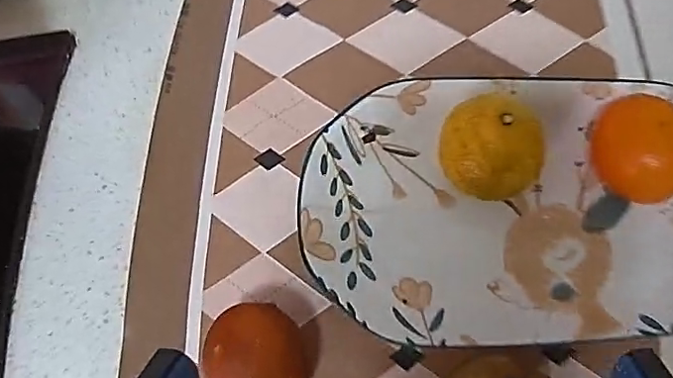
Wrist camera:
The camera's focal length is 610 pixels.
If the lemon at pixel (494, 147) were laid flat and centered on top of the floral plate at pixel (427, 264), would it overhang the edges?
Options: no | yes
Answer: no
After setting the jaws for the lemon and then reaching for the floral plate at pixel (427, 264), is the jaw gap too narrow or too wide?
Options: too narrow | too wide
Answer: too narrow
